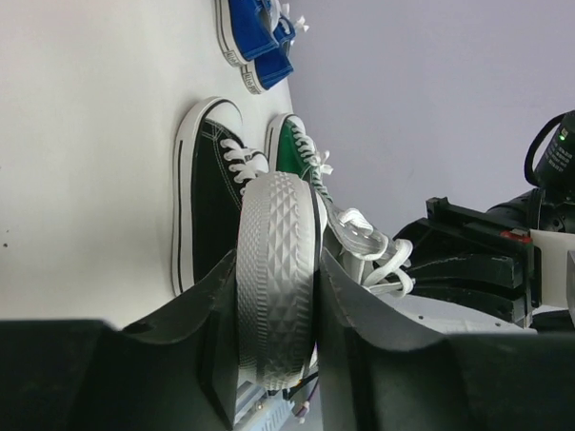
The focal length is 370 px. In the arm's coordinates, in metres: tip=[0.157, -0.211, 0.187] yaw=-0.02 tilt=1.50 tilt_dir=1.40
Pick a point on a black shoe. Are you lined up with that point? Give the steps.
Black shoe: at (214, 166)
Going straight down, the gripper lands at: (1, 307)
Error right in the picture ~ 0.131 m
Error up in the picture ~ 0.180 m
Picture right, in the arm's axes = (cos(yaw), sin(yaw)) = (cos(-0.02), sin(-0.02)) = (1.000, -0.020)
Picture up, in the arm's axes = (-sin(yaw), cos(yaw)) = (0.020, 1.000)
Move = error right * picture right + error up * picture up = 0.131 * (1.000, -0.020) + 0.180 * (0.020, 1.000) = (0.135, 0.177) m
New position = tip + move = (0.157, -0.211) + (0.135, 0.177) = (0.292, -0.034) m
Distance to move = sqrt(0.135**2 + 0.177**2) = 0.223 m
Lined up (within 0.02 m)? 0.223 >= 0.02, so no
